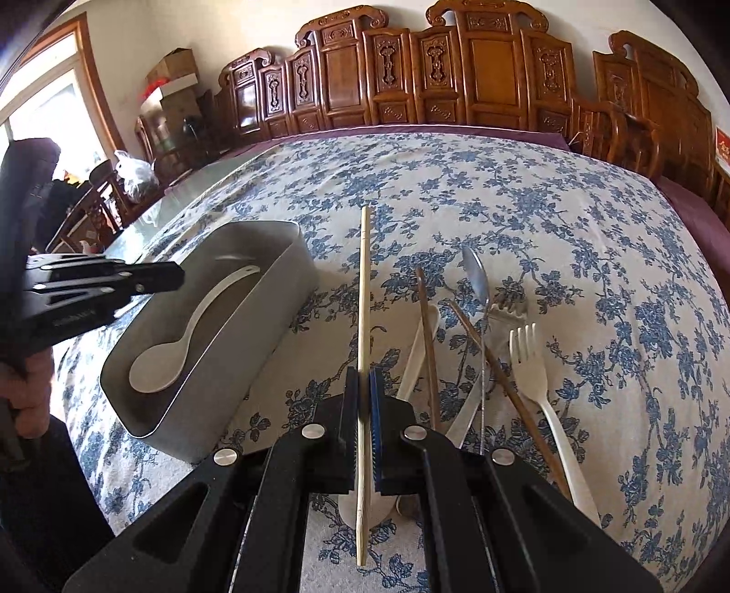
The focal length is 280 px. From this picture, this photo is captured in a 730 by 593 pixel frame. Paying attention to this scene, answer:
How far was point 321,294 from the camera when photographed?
24.2cm

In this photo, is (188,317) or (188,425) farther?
(188,317)

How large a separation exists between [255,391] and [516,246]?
26.1 cm

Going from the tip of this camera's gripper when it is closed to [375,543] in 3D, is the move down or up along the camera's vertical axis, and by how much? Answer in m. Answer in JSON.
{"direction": "down", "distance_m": 0.089}

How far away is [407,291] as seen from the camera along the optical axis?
224mm

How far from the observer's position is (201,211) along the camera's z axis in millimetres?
473

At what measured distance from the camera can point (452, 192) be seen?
1.058 ft

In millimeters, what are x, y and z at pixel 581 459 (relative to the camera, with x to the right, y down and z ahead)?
(129, 90, 110)

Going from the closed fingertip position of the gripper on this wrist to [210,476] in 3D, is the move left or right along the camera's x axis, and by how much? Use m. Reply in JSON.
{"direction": "left", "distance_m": 0.042}

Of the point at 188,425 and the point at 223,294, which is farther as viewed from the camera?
the point at 223,294

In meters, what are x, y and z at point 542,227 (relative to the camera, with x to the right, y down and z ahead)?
(0.192, -0.086, 0.247)

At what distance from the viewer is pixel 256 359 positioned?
193 mm

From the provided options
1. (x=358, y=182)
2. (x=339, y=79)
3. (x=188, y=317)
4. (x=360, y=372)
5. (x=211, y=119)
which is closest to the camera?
(x=360, y=372)

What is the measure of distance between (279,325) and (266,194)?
12.94 inches

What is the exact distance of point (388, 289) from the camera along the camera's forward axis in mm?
231

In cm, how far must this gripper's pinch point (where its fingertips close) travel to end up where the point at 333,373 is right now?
6.4

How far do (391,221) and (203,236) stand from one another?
0.303 metres

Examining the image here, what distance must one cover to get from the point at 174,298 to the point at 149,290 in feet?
0.314

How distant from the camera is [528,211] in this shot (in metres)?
0.273

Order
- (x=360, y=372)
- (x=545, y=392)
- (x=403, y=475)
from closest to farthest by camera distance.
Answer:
(x=403, y=475)
(x=360, y=372)
(x=545, y=392)

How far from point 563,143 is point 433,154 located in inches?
28.78

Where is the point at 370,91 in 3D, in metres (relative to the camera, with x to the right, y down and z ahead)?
(0.035, -1.011, 1.028)

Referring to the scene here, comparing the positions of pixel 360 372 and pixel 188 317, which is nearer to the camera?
pixel 360 372

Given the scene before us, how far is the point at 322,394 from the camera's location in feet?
0.587

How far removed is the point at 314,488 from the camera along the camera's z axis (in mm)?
66

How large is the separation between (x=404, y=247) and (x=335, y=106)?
130.9cm

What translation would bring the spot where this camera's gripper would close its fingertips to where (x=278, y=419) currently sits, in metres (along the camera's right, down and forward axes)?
(-0.058, 0.038, 0.042)
